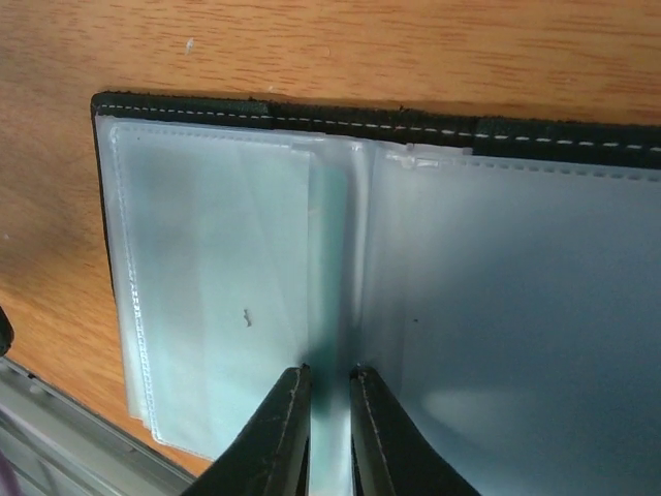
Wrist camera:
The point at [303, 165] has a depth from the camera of 8.1 cm.
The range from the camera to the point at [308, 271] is 8.7 cm.
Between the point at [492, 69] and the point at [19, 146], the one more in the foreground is the point at [492, 69].
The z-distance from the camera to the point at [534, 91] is 6.6 cm.
